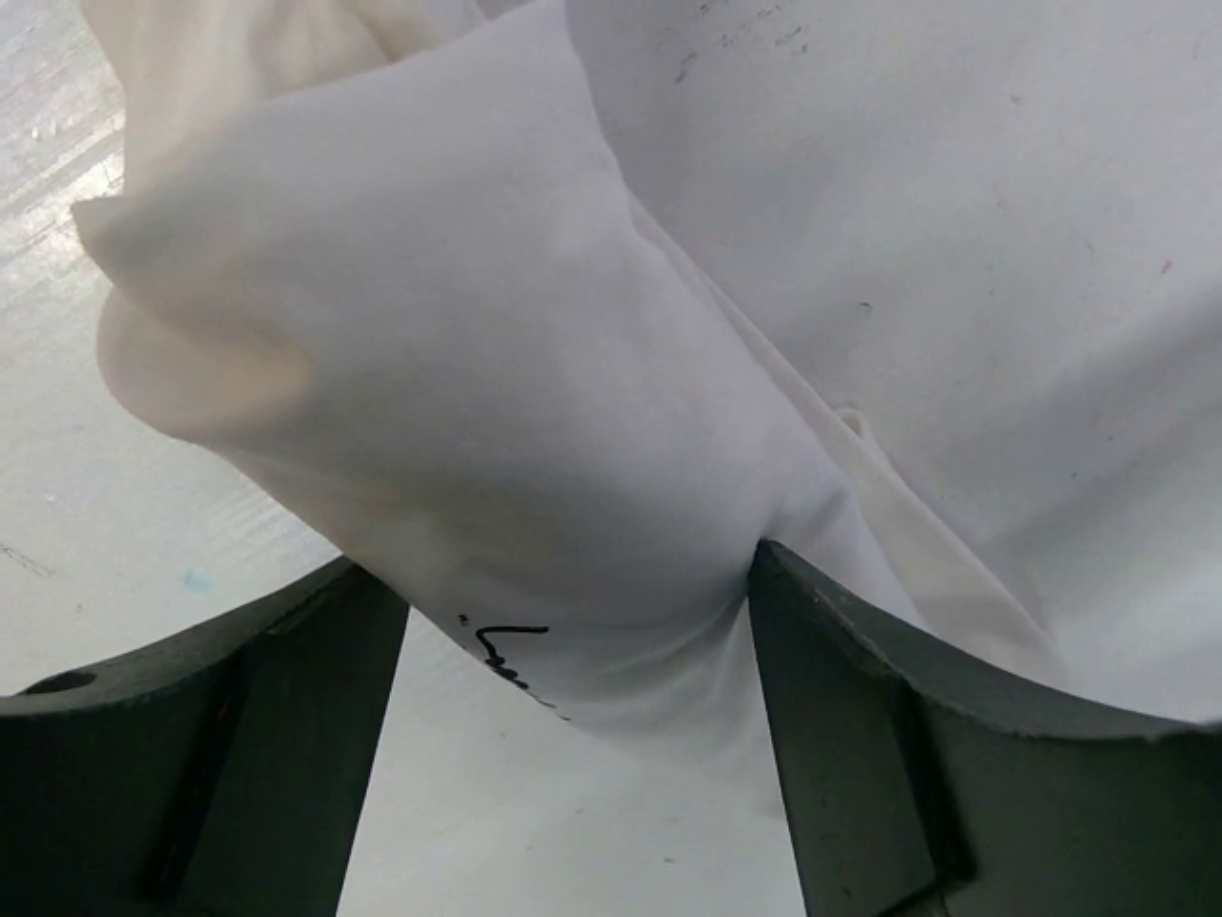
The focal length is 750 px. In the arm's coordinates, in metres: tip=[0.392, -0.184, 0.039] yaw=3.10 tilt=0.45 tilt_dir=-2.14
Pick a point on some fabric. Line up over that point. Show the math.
Fabric: at (401, 295)
Spot straight below the gripper: (578, 552)
Error right in the image ≈ -0.028 m
Error up in the image ≈ 0.056 m
Image right, in the arm's axes = (cos(yaw), sin(yaw)) = (cos(3.10), sin(3.10)) = (-0.999, 0.042)
Image up, in the arm's axes = (-sin(yaw), cos(yaw)) = (-0.042, -0.999)
Move = error right · image right + error up · image up = -0.028 · (-0.999, 0.042) + 0.056 · (-0.042, -0.999) = (0.026, -0.057) m
Target = tip + move = (0.392, -0.184) + (0.026, -0.057) = (0.418, -0.241) m
Distance to move = √(0.026² + (-0.057)²) = 0.063 m
Already lined up (within 0.02 m)? 0.063 ≥ 0.02, so no
